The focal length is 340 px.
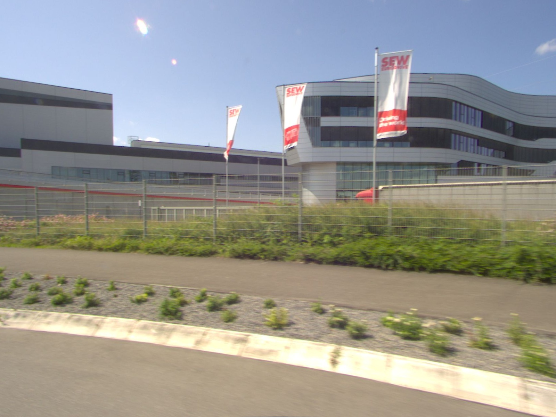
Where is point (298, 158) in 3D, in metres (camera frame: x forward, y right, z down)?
(49.20, 3.00, -6.86)

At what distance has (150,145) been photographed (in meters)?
79.8

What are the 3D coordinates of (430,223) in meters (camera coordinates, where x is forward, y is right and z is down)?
(7.91, 3.52, 0.33)

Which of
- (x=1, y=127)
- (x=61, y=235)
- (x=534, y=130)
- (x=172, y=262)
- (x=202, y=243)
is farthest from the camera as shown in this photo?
(x=1, y=127)

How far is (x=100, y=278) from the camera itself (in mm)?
6815

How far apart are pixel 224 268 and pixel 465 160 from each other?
53.6 metres

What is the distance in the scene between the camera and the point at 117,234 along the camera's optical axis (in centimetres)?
1118

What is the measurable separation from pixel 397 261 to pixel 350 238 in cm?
132

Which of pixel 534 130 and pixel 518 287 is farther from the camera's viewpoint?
pixel 534 130

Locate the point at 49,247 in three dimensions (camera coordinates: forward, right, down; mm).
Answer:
(11403, -7656, 1255)

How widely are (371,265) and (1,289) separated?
677cm

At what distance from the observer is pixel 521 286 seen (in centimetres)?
558

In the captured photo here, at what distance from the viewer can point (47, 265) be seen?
8.20 metres

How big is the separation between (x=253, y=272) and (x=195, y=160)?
72.1m

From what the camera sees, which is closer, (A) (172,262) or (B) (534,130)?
(A) (172,262)

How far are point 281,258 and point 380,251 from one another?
234 cm

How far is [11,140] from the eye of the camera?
243 feet

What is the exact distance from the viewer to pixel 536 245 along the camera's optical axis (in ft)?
21.5

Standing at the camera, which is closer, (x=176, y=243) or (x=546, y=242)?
(x=546, y=242)

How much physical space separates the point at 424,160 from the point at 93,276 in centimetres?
4819

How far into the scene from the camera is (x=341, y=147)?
4748 centimetres

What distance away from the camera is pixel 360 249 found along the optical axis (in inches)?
286

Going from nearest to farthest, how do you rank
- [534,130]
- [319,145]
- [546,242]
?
[546,242], [319,145], [534,130]
